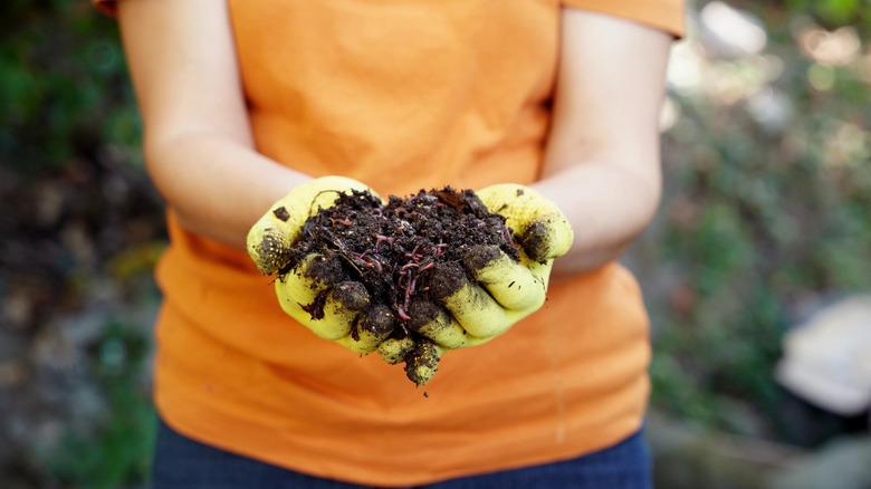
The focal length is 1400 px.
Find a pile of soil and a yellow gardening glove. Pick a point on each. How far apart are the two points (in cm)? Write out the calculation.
Pile of soil: pixel (400, 251), depth ≈ 88.8 cm
Yellow gardening glove: pixel (316, 270), depth ≈ 85.5 cm
Difference in the image plane ≈ 5.2 cm
Depth difference = 88.8 − 85.5 = 3.3 cm
Straight-line distance = √(difference in the image plane² + depth difference²) = √(5.2² + 3.3²) = 6.2 cm
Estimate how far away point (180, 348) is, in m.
1.081
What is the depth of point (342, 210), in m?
0.905
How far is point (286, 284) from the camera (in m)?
0.869
